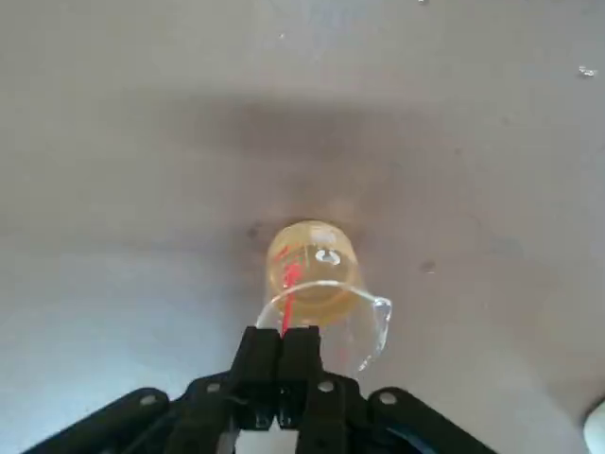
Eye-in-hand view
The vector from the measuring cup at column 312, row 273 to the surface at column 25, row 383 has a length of 12.8 inches.
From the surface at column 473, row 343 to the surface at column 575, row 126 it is 8.0 inches.
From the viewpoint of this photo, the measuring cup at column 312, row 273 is 8.5 inches away.
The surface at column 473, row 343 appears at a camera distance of 13.6 inches.
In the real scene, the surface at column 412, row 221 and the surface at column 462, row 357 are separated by 6.3 inches, point to point.
